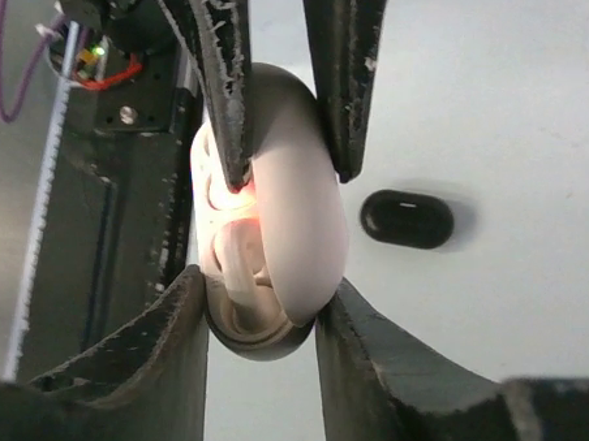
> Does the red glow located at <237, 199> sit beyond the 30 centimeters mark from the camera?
nope
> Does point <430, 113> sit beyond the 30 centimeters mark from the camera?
yep
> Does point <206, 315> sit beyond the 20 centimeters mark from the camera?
nope
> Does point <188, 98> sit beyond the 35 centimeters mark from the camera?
yep
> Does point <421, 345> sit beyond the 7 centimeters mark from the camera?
yep
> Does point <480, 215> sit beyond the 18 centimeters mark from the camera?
yep
